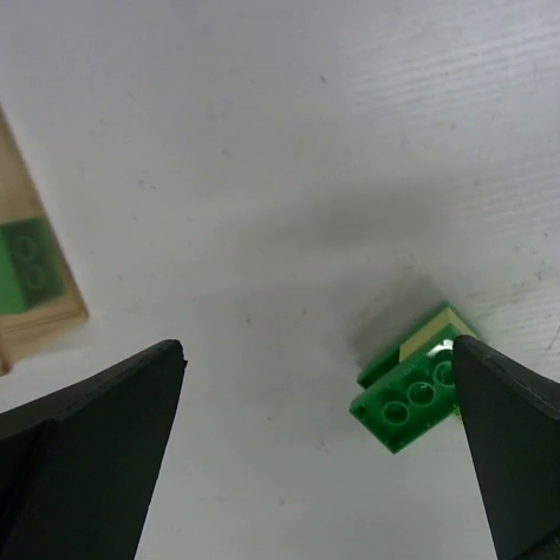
If the loose green brick at 408,404 tows the dark green brick at 24,266 behind it, which way is the pair heading in the image, right or left? Answer: right
If the photo is rotated 90 degrees clockwise, which ends up farther left: the loose green brick at 408,404 or the dark green brick at 24,266? Answer: the loose green brick
Would a small leftward step of the gripper, as seen by the wrist camera, shrink its side-to-side gap to the loose green brick at 408,404? Answer: no
Viewing the camera frame through a mirror by mistake, on which side of the gripper would the dark green brick at 24,266 seem to be, right or left? Answer: right
Reading the picture upward from its lower edge, which comes last, the loose green brick at 408,404 or the dark green brick at 24,266? Answer: the dark green brick
